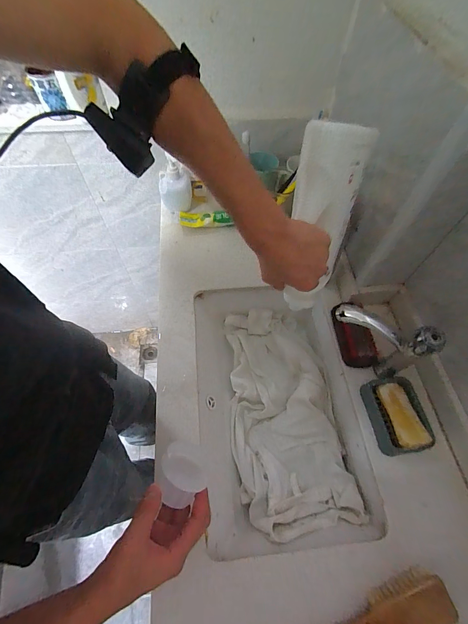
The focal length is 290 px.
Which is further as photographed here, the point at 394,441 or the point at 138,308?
the point at 138,308

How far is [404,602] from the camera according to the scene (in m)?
0.358

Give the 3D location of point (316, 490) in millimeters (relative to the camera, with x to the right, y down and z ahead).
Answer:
(144, 313, 516)

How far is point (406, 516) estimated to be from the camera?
0.434m

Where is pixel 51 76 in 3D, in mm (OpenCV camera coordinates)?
(-342, -441, 553)

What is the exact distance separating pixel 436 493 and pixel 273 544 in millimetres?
260

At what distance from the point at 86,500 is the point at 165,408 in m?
0.166

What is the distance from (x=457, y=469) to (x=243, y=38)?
2.777 ft

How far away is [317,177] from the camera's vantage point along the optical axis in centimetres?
35.2

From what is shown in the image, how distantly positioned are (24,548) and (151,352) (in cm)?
103.3

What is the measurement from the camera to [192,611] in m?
0.395

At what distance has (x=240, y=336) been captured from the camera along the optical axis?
665 millimetres

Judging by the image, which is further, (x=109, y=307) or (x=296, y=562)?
(x=109, y=307)

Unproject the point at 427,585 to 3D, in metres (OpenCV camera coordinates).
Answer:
(0.239, 0.338, 0.364)

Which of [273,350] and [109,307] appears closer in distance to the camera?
[273,350]

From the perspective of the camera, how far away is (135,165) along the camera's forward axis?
1.021 feet

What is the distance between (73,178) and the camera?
0.736 m

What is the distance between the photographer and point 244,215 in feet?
1.056

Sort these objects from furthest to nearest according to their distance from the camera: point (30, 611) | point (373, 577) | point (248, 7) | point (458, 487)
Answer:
point (248, 7) → point (458, 487) → point (373, 577) → point (30, 611)

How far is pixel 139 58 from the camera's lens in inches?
9.82

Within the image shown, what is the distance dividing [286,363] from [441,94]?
48.6 centimetres

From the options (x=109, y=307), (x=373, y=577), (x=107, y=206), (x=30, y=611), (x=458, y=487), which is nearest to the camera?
(x=30, y=611)

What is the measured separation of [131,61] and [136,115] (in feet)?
0.130
